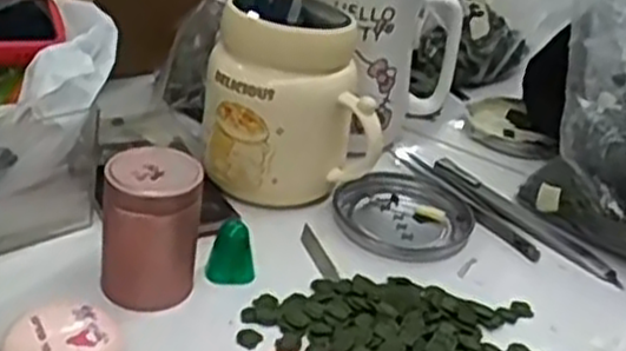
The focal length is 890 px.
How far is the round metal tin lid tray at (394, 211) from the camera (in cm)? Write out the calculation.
Opposite edges: (332, 196), (469, 237)
True size ≈ 8.3 cm
Apparent size = sqrt((469 - 332)^2 + (237 - 196)^2) = 143 px
Depth = focal length * true size / apparent size = 890 * 8.3 / 143 = 51.7 cm
